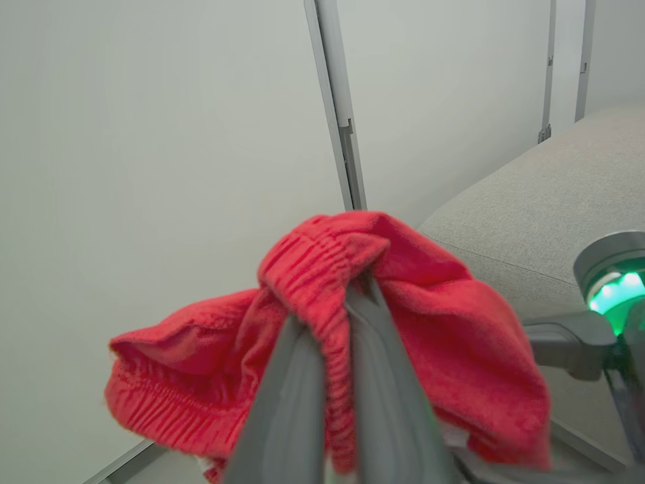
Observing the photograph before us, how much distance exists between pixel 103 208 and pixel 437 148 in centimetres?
83.6

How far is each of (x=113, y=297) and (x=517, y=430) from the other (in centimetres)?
60.2

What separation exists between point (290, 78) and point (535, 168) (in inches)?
20.12

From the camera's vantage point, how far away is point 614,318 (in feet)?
0.391

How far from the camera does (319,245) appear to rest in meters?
0.092

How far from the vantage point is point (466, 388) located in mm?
102

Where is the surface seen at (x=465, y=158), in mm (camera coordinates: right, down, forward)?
(476, -279, 1053)

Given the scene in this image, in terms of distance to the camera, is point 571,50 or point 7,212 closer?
point 7,212

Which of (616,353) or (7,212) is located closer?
(616,353)

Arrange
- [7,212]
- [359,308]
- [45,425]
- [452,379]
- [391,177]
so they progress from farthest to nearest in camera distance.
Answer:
[391,177] > [45,425] > [7,212] > [452,379] > [359,308]

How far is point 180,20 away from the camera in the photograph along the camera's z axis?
492 millimetres

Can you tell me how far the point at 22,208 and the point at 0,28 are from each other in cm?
22.1

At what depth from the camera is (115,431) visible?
61.0 centimetres

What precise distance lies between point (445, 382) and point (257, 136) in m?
0.592

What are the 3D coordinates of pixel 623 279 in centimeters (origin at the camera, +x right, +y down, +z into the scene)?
(12.2, 1.5, 12.3)

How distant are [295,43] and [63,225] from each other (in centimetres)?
49.2

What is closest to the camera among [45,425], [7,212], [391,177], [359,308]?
[359,308]

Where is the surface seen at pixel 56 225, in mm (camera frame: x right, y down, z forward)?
(-376, -24, 480)

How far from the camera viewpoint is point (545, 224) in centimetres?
44.7

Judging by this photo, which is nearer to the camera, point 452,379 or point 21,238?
point 452,379

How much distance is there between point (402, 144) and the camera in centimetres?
85.6

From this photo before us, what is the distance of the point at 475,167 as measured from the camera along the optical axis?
3.630ft

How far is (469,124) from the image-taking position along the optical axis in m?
1.012
